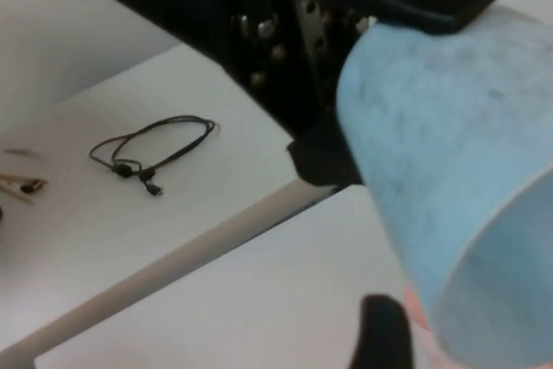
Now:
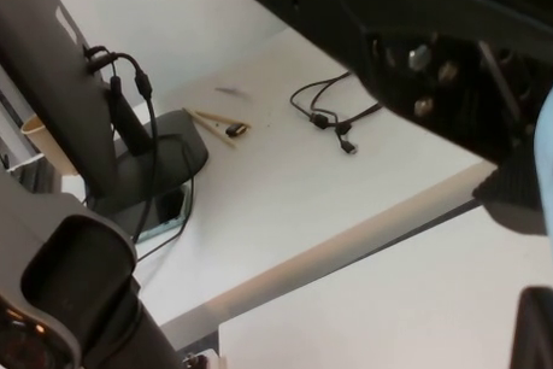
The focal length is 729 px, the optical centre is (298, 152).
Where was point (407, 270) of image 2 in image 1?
[221, 283]
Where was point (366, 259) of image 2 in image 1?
[181, 280]
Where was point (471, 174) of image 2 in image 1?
[269, 202]
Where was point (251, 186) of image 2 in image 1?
[54, 234]
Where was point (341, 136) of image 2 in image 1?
[146, 181]
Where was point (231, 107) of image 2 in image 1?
[24, 166]
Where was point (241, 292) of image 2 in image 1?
[54, 329]
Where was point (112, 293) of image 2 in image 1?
out of view
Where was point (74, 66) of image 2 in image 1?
out of view
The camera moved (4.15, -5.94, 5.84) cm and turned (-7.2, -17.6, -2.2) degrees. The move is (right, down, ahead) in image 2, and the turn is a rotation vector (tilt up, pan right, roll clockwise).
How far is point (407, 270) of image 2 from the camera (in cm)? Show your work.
In image 1: (221, 283)
Lens distortion: small
Without the rotation = (221, 283) rotated by (7.2, 17.6, 2.2) degrees = (444, 192)
Parallax in y = 192 − 270 = -78 px
Pixels from centre = 192 − 152 = 40 px
Depth = (focal length × move down − pixels from centre × move ahead) / parallax = (729 × (-5.94) − 40 × 5.84) / (-78) = (-4330.26 − 233.6) / (-78) = -4563.86 / (-78) = 58.5 cm
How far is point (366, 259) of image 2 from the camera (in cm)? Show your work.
In image 1: (181, 280)
Lens distortion: small
Without the rotation = (181, 280) rotated by (7.2, 17.6, 2.2) degrees = (404, 186)
Parallax in y = 186 − 259 = -73 px
Pixels from centre = 186 − 152 = 34 px
Depth = (focal length × move down − pixels from centre × move ahead) / parallax = (729 × (-5.94) − 34 × 5.84) / (-73) = (-4330.26 − 198.56) / (-73) = -4528.82 / (-73) = 62.0 cm
